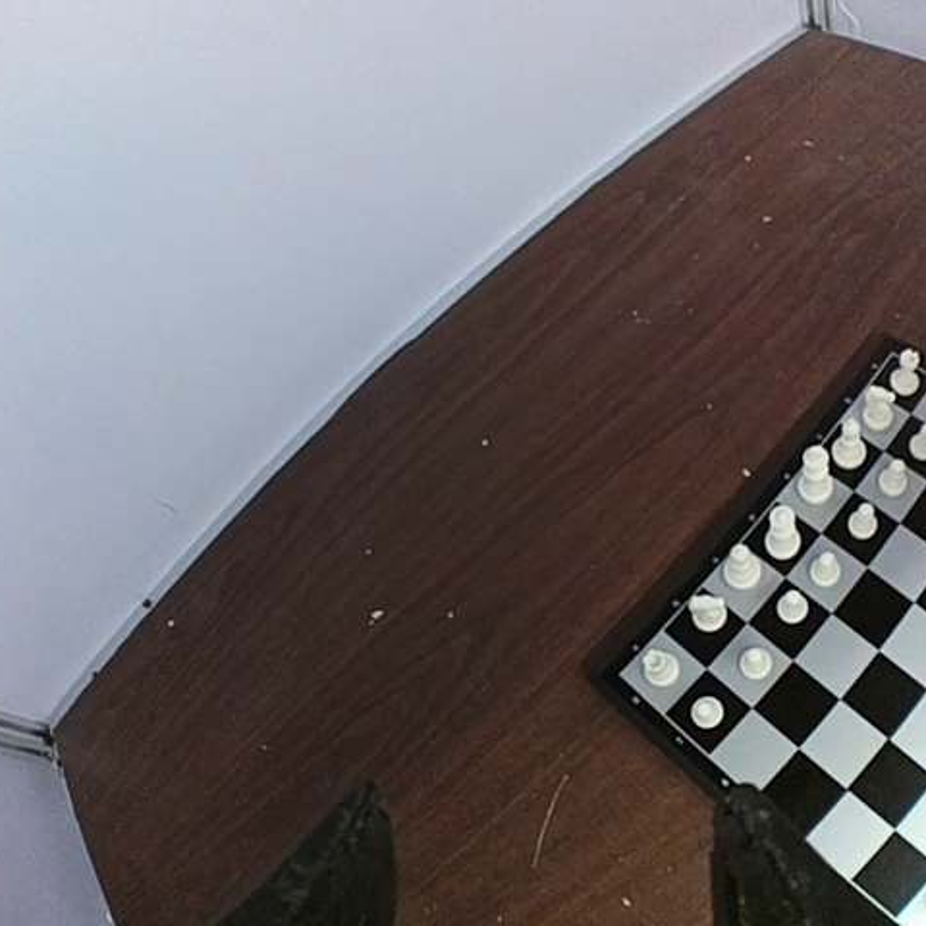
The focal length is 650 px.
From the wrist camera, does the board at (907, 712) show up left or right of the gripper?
Right
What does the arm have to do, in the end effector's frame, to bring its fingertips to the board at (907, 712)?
6.8 inches right / 5.0 inches down / 5.5 inches forward
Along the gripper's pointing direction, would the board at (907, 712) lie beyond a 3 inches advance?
Yes
